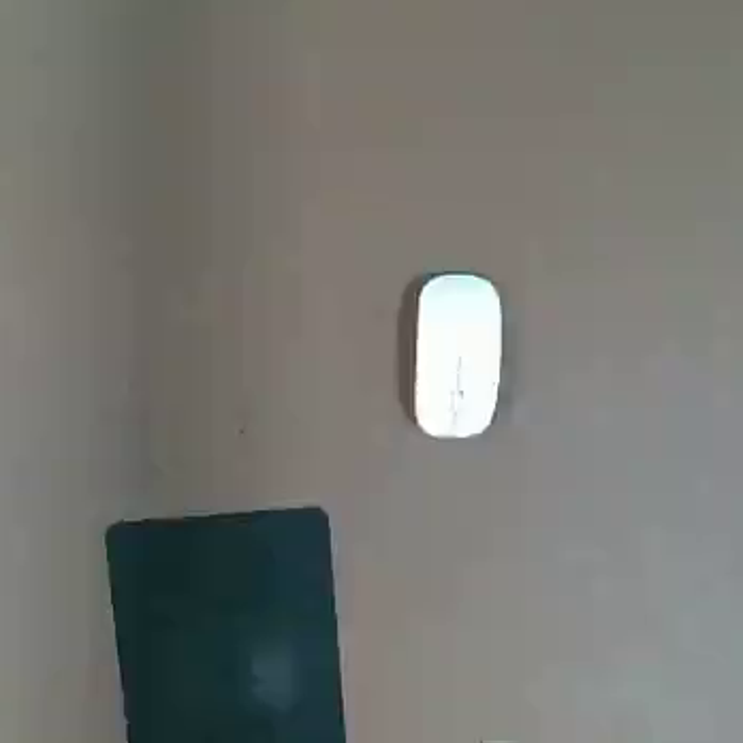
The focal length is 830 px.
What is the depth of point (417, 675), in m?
0.618
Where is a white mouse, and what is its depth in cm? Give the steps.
Position in the image: (460, 329)
Edge pixels: (459, 274), (459, 436)
Size in pixels = 436 - 274 = 162 px
Actual size ≈ 11.3 cm
Distance = focal length · actual size / size in pixels = 830 · 11.3 / 162 = 57.9 cm
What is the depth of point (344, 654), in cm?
61.6
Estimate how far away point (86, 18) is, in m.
0.566
